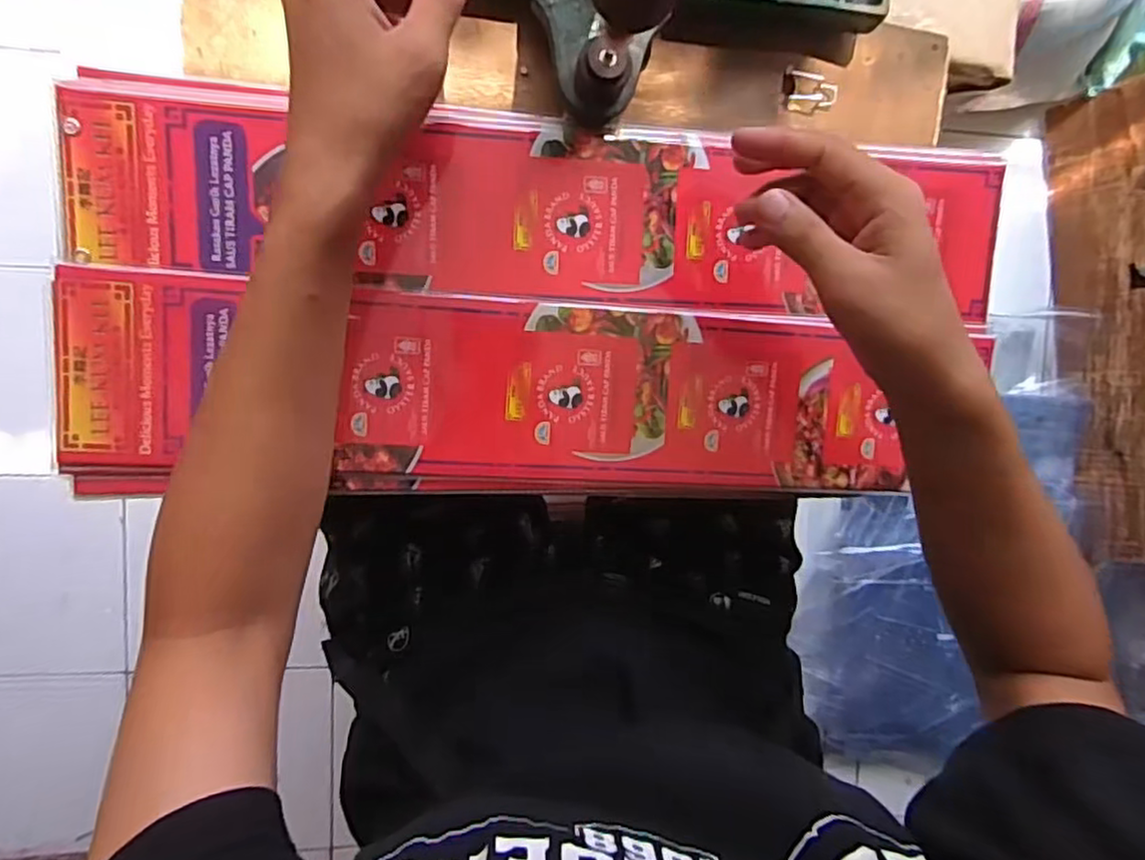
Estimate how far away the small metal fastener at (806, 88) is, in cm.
43.4
